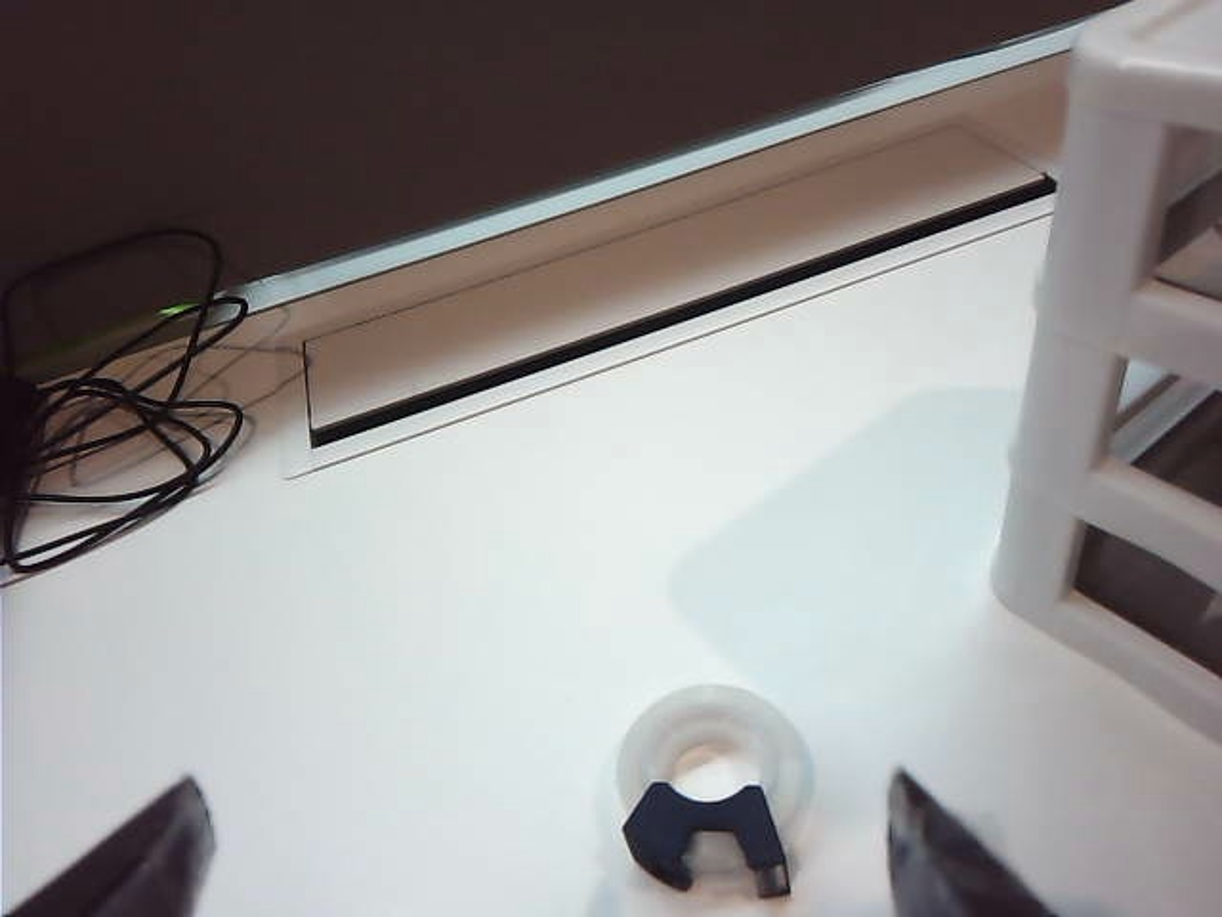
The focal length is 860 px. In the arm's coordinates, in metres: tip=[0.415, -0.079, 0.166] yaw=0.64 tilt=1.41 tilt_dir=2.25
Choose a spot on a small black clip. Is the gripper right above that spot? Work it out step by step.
Small black clip: pixel (659, 830)
Spot straight below the gripper: below the image
Gap right in the image ≈ -0.008 m
Gap up in the image ≈ 0.060 m
Image right, in the arm's axes = (cos(yaw), sin(yaw)) = (cos(0.64), sin(0.64)) = (0.802, 0.597)
Image up, in the arm's axes = (-sin(yaw), cos(yaw)) = (-0.597, 0.802)
Move = gap right * image right + gap up * image up = -0.008 * (0.802, 0.597) + 0.060 * (-0.597, 0.802) = (-0.042, 0.043) m
Target = tip + move = (0.415, -0.079) + (-0.042, 0.043) = (0.373, -0.036) m
Length of the move = sqrt((-0.042)^2 + 0.043^2) = 0.060 m
Lined up (within 0.02 m)? 0.060 >= 0.02, so no
